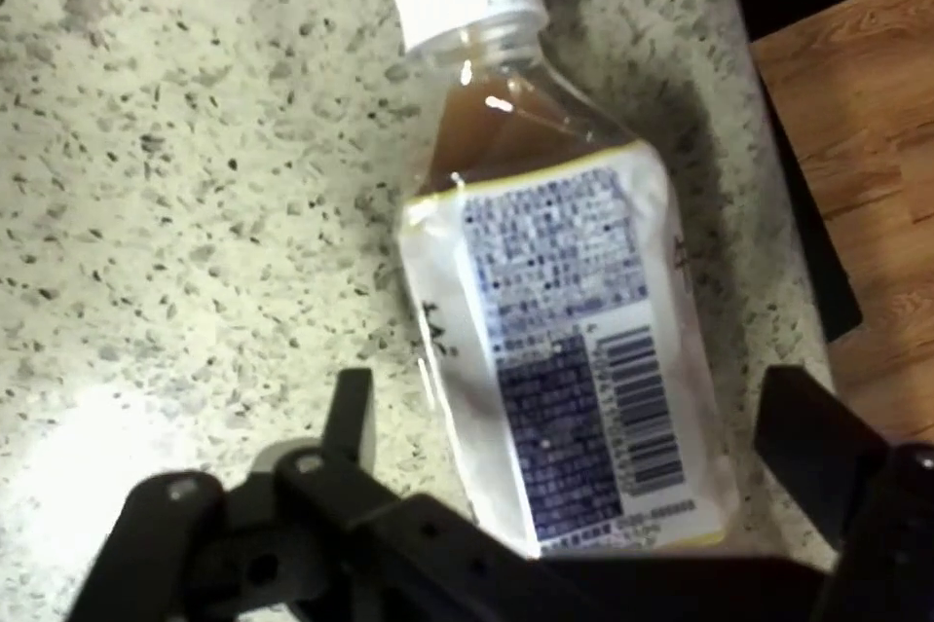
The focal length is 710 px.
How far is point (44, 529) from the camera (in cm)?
20.1
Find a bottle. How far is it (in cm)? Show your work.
Position in the image: (539, 219)
Opposite edges: (408, 288), (680, 230)
Size in pixels = √((680 − 408)² + (288 − 230)²) = 278 px
Actual size ≈ 5.9 cm
Distance from the camera = focal length × actual size ÷ size in pixels = 710 × 5.9 ÷ 278 = 15.1 cm
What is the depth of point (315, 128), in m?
0.196
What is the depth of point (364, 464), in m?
0.132
